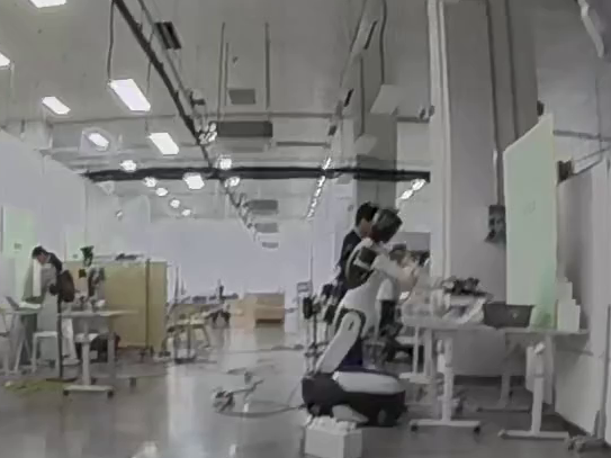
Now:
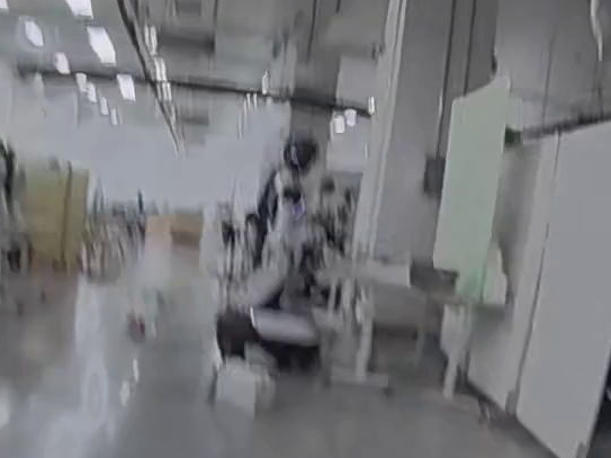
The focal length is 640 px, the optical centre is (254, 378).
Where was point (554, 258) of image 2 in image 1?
out of view
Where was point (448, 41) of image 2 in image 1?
[492, 91]
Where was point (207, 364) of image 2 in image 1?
[297, 425]
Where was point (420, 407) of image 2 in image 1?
[510, 444]
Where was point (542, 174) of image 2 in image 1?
[596, 200]
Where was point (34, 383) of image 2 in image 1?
[131, 457]
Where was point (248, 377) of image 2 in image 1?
[335, 431]
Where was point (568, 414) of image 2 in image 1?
out of view
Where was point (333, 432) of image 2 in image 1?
out of view
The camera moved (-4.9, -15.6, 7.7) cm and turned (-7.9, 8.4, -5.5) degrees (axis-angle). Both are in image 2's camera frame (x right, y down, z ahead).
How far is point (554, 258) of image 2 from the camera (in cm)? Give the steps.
Match in image 1: out of view, so can't triangulate
Estimated depth ≈ 346.6 cm
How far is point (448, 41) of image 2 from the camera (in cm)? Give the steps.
Match in image 1: (492, 91)
Lens distortion: too large to triangulate
Estimated depth ≈ 563.8 cm
